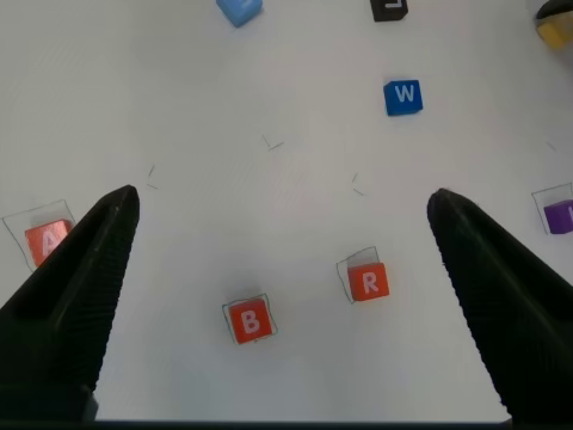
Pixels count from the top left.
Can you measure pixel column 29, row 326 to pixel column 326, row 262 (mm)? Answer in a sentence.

Pixel column 29, row 326 and pixel column 326, row 262 sit about 300 millimeters from each other.

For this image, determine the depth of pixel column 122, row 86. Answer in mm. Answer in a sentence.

The range from the camera to pixel column 122, row 86 is 316 millimeters.

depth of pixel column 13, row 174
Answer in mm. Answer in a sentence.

The distance between the lens and pixel column 13, row 174 is 287 millimeters.

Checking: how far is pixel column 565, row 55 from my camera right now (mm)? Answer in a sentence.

Pixel column 565, row 55 is at a depth of 450 millimeters.

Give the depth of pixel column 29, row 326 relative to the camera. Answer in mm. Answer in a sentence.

Along the camera's viewing axis, pixel column 29, row 326 is 67 millimeters out.

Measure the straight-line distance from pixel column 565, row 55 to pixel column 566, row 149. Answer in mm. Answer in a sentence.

Measured point to point, pixel column 565, row 55 and pixel column 566, row 149 are 106 millimeters apart.

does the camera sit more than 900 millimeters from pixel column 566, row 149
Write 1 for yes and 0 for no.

0

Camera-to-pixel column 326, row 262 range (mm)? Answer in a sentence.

The distance between the lens and pixel column 326, row 262 is 354 millimeters.

